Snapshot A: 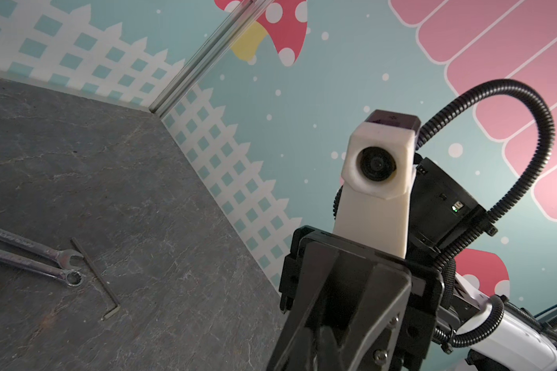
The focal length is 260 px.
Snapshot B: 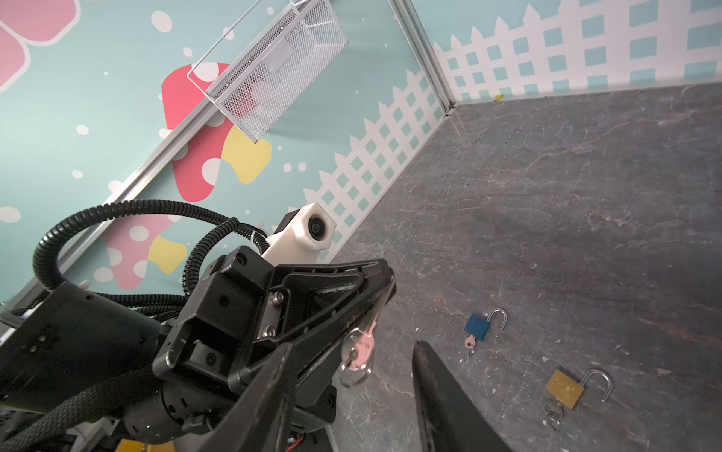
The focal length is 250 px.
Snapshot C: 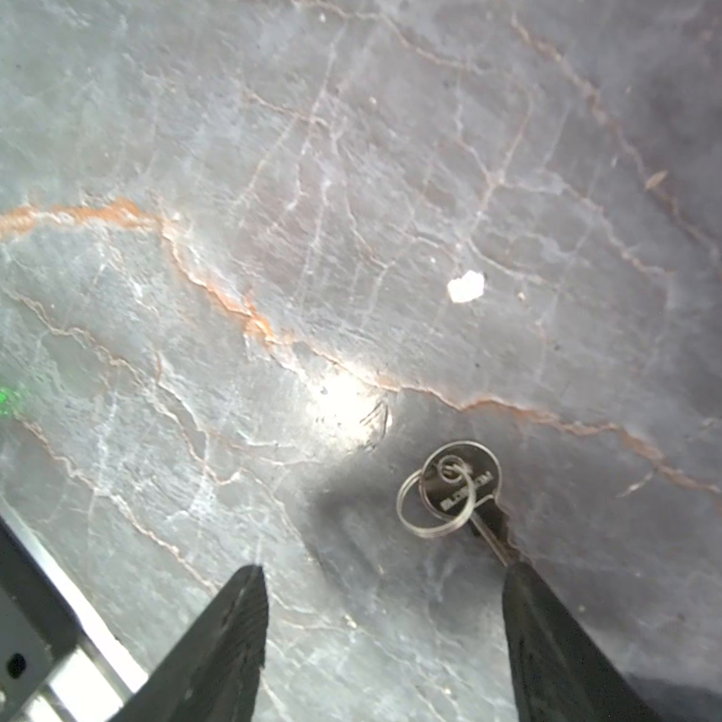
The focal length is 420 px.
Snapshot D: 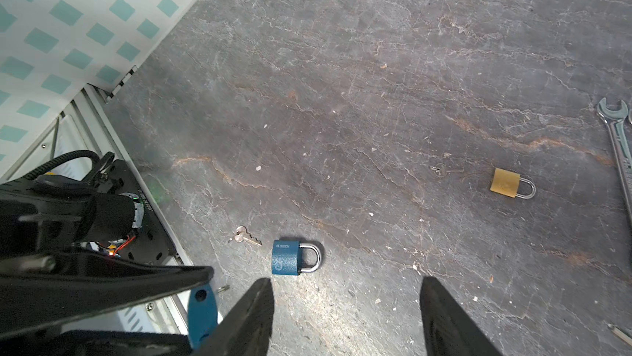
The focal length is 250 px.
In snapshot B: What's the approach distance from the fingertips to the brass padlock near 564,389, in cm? That'd be 9.2 cm.
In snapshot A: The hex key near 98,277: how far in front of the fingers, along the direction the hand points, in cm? I'd say 22.0 cm.
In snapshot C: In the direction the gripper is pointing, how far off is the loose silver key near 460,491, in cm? Roughly 1.5 cm ahead of the tips.
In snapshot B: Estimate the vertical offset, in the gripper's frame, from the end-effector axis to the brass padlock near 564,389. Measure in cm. Approximately 17.6 cm down.
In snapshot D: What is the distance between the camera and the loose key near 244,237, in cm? I'd estimate 33.3 cm.
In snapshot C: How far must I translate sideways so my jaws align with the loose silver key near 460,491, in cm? 1.9 cm to the right or so.
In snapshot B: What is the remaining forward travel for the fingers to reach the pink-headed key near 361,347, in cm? 2.3 cm.
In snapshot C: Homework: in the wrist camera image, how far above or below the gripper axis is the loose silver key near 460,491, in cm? Estimate: 1.4 cm up.
